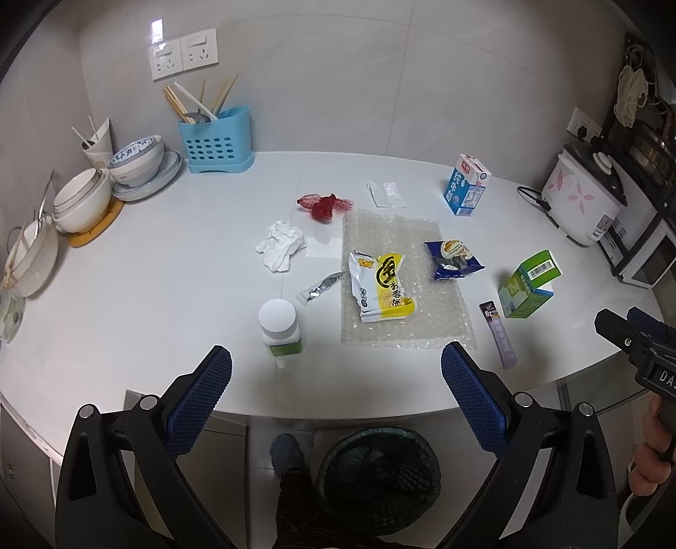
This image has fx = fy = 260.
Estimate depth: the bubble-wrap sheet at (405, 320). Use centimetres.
32.0 centimetres
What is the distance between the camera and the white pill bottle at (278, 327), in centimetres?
23.7 centimetres
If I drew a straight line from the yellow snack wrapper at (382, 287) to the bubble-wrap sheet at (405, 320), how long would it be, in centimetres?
5.2 centimetres
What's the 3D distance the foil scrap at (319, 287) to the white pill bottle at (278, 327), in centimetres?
10.9 centimetres
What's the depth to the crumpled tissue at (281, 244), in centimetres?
35.2 centimetres
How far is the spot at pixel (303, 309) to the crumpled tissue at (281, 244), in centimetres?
9.7 centimetres
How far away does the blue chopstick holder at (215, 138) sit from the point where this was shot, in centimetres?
43.2 centimetres
